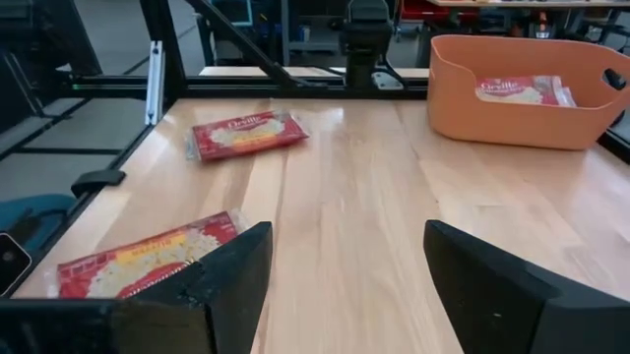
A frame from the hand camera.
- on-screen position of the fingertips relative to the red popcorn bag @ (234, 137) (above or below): below
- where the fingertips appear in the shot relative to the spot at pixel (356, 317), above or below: above
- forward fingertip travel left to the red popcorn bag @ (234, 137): 36cm
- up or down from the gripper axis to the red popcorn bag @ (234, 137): down
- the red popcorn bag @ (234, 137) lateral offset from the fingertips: left by 13cm
